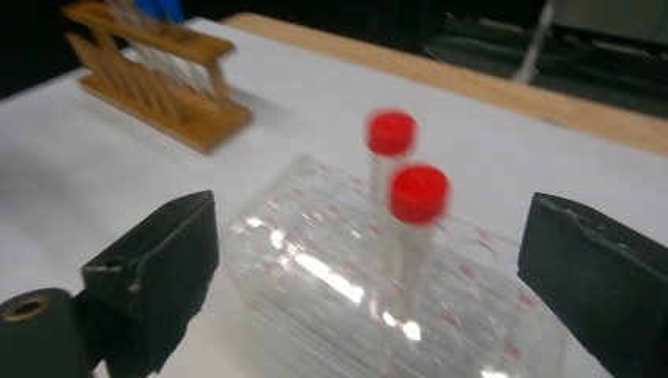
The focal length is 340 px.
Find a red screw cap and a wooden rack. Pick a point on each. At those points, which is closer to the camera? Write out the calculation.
Red screw cap: at (421, 185), depth: about 11.5 cm
Wooden rack: at (191, 111), depth: about 35.6 cm
Depths: 11.5 < 35.6
Closer to the camera: red screw cap
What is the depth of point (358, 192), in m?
0.194
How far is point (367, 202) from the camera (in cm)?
18.8
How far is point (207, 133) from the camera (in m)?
0.329
